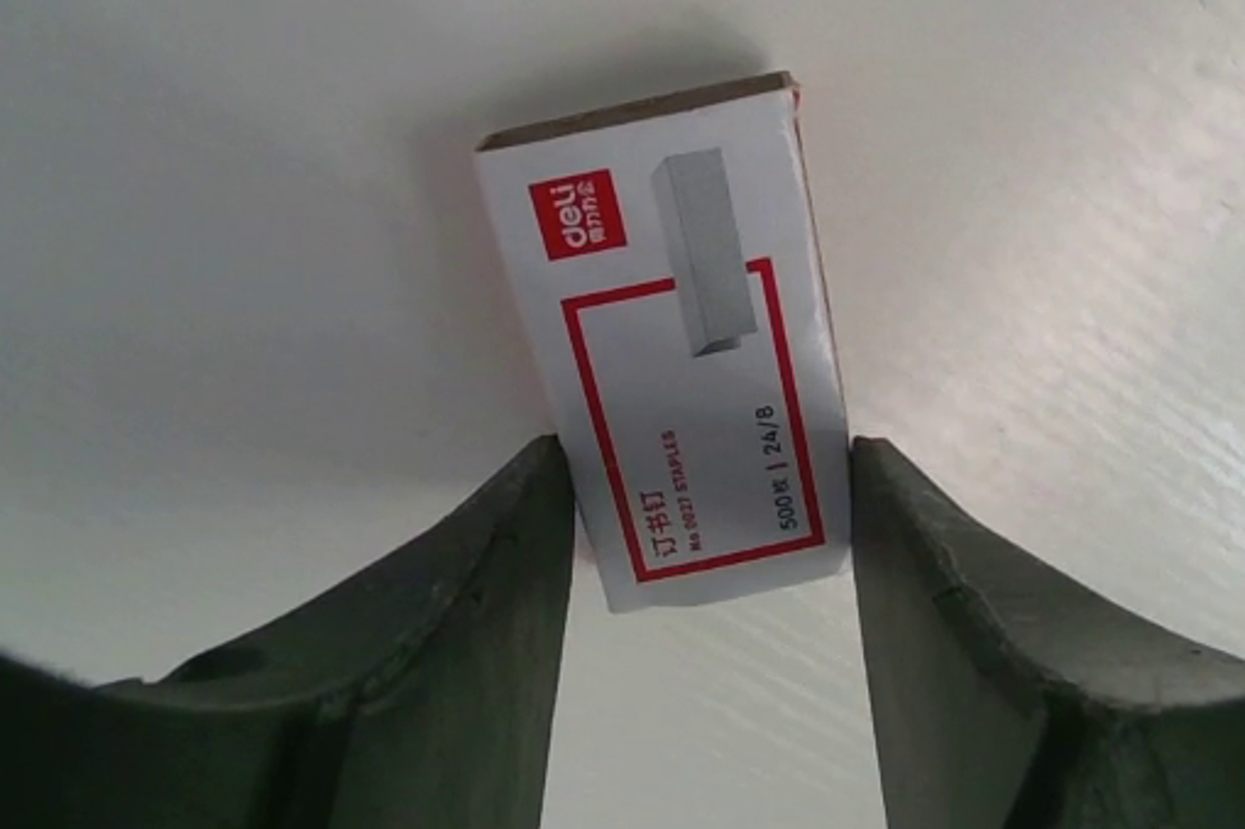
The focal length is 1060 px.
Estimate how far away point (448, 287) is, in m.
0.141
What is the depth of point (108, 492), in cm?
14.5
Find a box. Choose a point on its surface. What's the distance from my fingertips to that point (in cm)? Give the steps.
Where the fingertips would meet: pixel (710, 464), depth ≈ 14.9 cm
Box: pixel (649, 199), depth ≈ 12.4 cm
Ahead = object depth - fingertip depth = 12.4 - 14.9 = -2.5 cm
Right of the fingertips ≈ -0.7 cm
Down from the fingertips ≈ -3.4 cm
Distance = √(ahead² + right² + down²) = √((-2.5)² + (-0.7)² + (-3.4)²) = 4.3 cm
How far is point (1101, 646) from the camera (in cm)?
7.5
